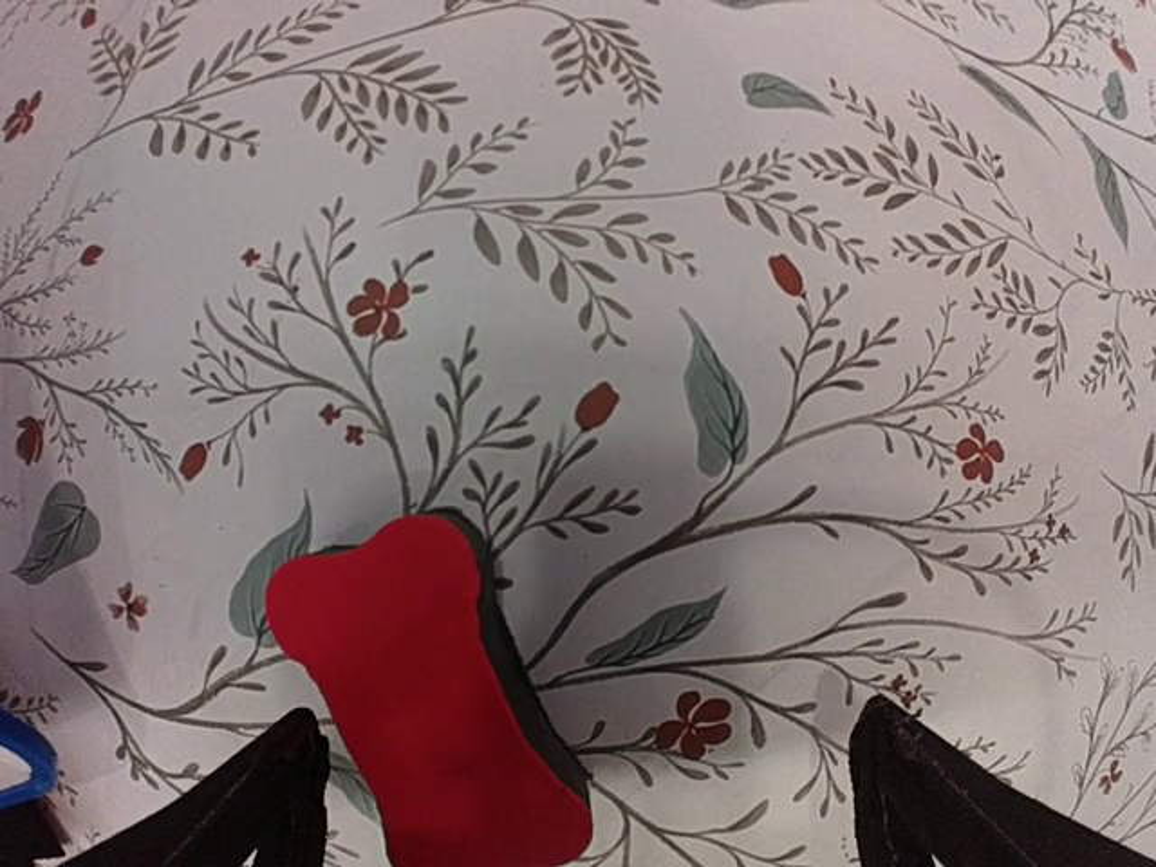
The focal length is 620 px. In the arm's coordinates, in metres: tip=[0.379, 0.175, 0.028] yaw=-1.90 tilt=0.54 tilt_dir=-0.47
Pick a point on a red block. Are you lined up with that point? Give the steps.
Red block: at (428, 694)
Where the gripper would land: (580, 705)
Gap right in the image ≈ -0.026 m
Gap up in the image ≈ 0.010 m
Image right, in the arm's axes = (cos(yaw), sin(yaw)) = (cos(-1.90), sin(-1.90)) = (-0.323, -0.946)
Image up, in the arm's axes = (-sin(yaw), cos(yaw)) = (0.946, -0.323)
Move = gap right × image right + gap up × image up = -0.026 × (-0.323, -0.946) + 0.010 × (0.946, -0.323) = (0.018, 0.021) m
Goal = tip + move = (0.379, 0.175) + (0.018, 0.021) = (0.397, 0.196) m
Distance to move = √(0.018² + 0.021²) = 0.028 m
Lined up (within 0.02 m)? 0.028 ≥ 0.02, so no
